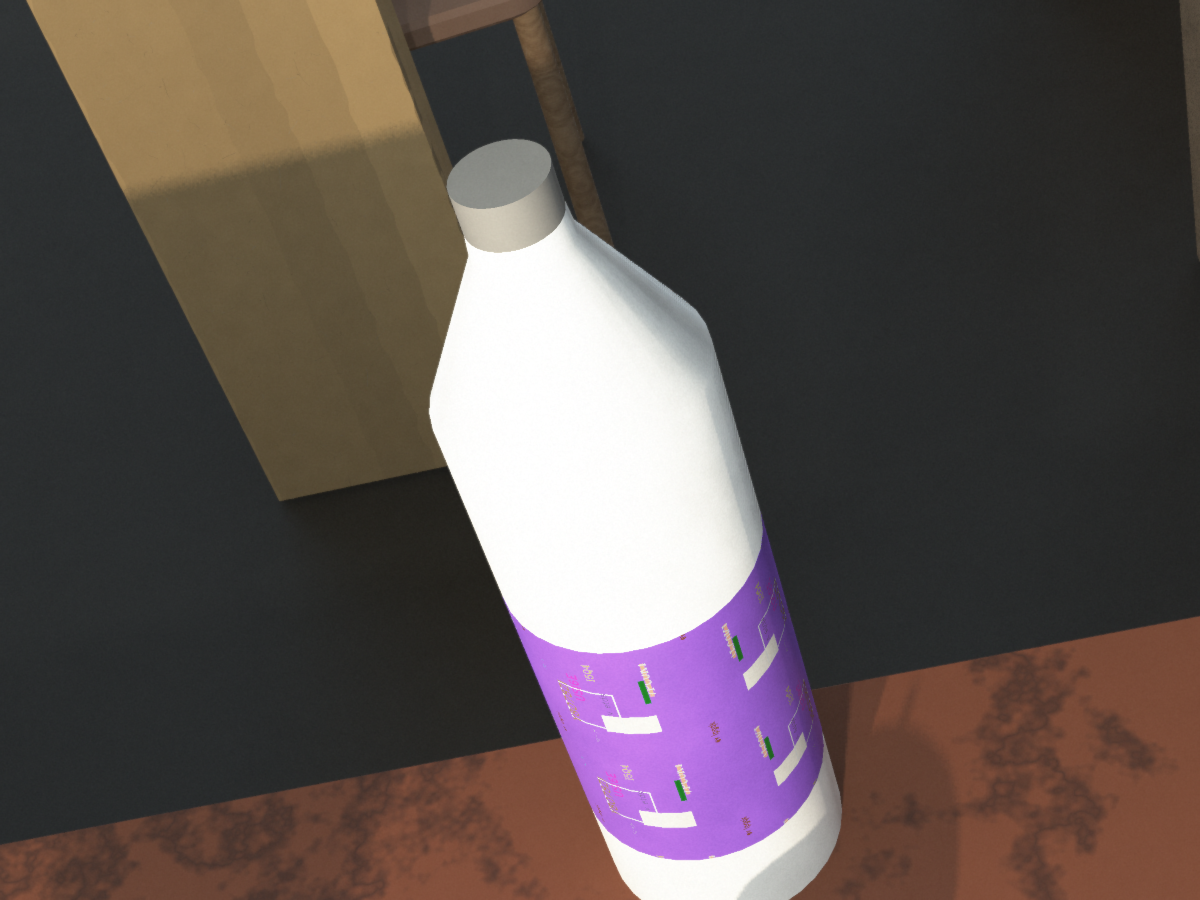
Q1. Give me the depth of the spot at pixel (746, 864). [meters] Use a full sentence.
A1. The camera sees the spot at pixel (746, 864) at a depth of 0.76 m.

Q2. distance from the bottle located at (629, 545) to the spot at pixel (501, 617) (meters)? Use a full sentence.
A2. distance from the bottle located at (629, 545) to the spot at pixel (501, 617) is roughly 1.49 m

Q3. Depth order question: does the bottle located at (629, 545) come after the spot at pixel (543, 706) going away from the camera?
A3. Nope.

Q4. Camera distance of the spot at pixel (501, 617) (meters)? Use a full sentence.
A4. Measured from the camera, the spot at pixel (501, 617) is 2.13 m away.

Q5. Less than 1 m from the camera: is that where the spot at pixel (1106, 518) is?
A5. Nope.

